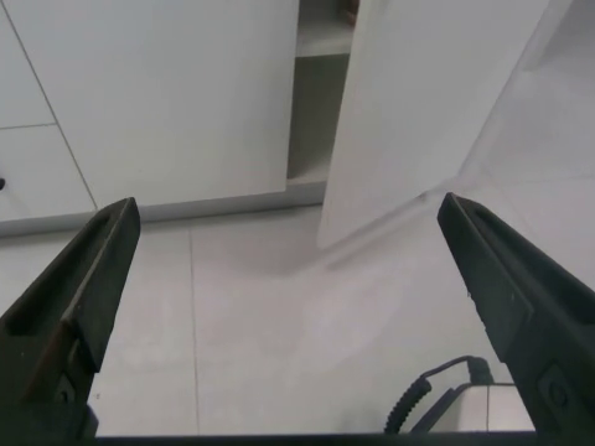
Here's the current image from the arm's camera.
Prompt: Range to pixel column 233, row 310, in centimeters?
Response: It's 79.5 centimeters away.

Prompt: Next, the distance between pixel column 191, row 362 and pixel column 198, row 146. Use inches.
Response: It comes to 15.4 inches.

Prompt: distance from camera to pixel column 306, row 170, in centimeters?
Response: It's 86.7 centimeters away.

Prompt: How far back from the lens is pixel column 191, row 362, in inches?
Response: Depth: 28.4 inches.

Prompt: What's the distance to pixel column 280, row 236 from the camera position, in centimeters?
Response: Approximately 92.0 centimeters.

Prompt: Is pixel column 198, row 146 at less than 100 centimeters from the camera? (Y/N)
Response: Y

